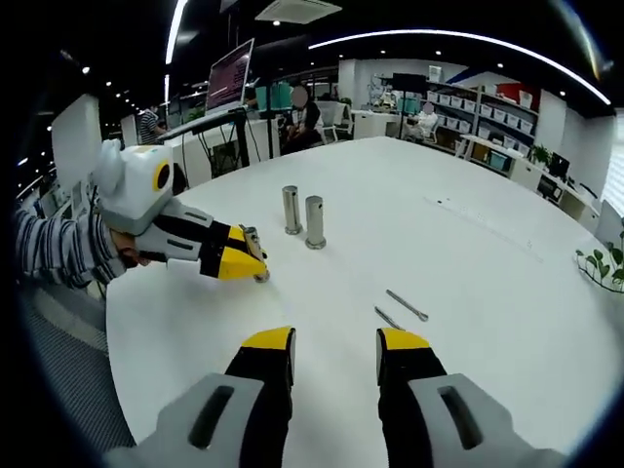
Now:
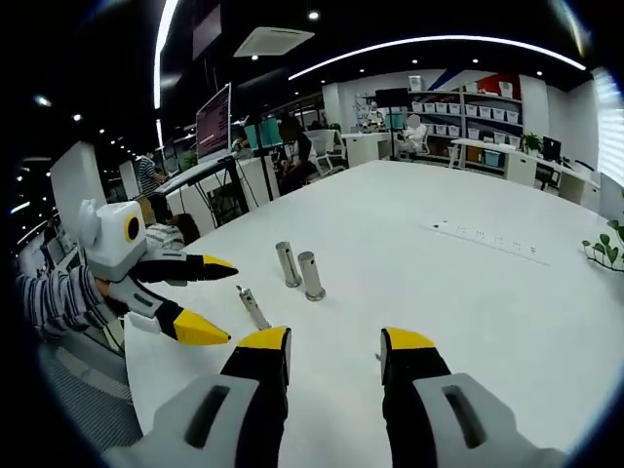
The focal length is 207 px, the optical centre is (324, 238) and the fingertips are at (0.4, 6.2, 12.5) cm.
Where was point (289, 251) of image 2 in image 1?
[295, 195]
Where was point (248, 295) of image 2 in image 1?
[252, 234]
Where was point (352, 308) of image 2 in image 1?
[351, 263]
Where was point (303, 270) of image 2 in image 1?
[308, 215]
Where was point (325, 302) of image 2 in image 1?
[325, 251]
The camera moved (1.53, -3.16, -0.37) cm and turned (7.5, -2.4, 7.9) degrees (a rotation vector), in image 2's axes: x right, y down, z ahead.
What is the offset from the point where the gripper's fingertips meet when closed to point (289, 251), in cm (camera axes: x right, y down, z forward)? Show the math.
Same point in image 1: (295, 195)
Lens distortion: small
With the camera's turn undone = (295, 195) rotated by (-7.5, 2.4, -7.9) degrees = (301, 226)
Parallax in y = 226 - 251 = -25 px
Pixels from centre = 226 - 238 = -12 px
Depth = (focal length × move down - pixels from centre × move ahead) / parallax = (207 × (-3.16) - (-12) × (-0.37)) / (-25) = (-654.12 - 4.44) / (-25) = -658.56 / (-25) = 26.3 cm
Right of the camera = (x - centre x) × depth / focal length = (289 - 324) × 26.3 / 207 = -4.4 cm
Down from the camera = (y - centre y) × depth / focal length = (251 - 238) × 26.3 / 207 = 1.7 cm
Offset = (right, down, depth) - fingertips = (-4.4, 1.7, 26.3) - (0.4, 6.2, 12.5) = (-4.8, -4.5, 13.8) cm
Is that point where the fingertips would close? no
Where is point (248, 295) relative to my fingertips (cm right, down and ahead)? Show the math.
Same point in image 1: (252, 234)
Lens distortion: too large to triangulate
Depth by eye ≈ 19.5 cm
Right of the camera ≈ -7.8 cm
Down from the camera ≈ 5.8 cm
Offset = (right, down, depth) - fingertips = (-7.8, 5.8, 19.5) - (0.4, 6.2, 12.5) = (-8.2, -0.4, 7.0) cm
Is that point where the fingertips would close? no
